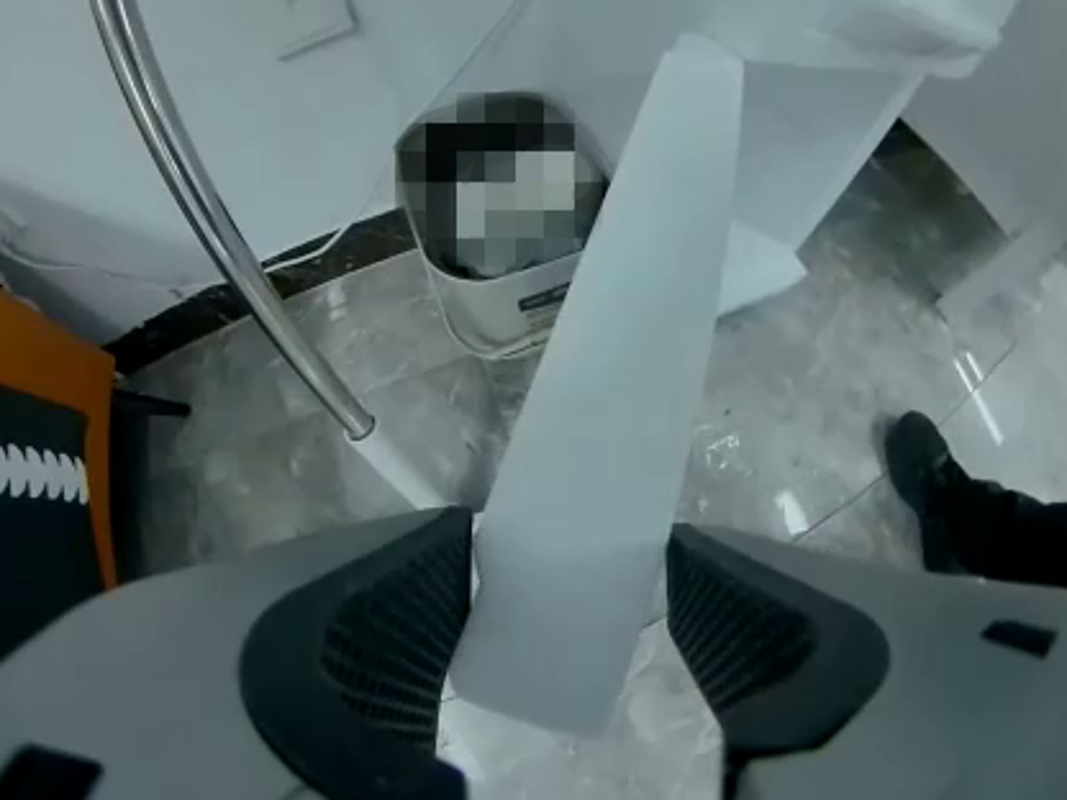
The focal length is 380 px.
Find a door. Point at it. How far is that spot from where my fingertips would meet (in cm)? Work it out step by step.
Where the fingertips would meet: pixel (598, 523), depth ≈ 11.0 cm
Door: pixel (606, 367), depth ≈ 10.4 cm
Forward = object depth - fingertip depth = 10.4 - 11.0 = -0.6 cm
Right of the fingertips ≈ 0.1 cm
Down from the fingertips ≈ -4.7 cm
Total distance = √(forward² + right² + down²) = √((-0.6)² + 0.1² + (-4.7)²) = 4.7 cm
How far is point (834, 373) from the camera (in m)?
0.523
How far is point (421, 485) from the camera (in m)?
0.317
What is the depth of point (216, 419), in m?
0.472
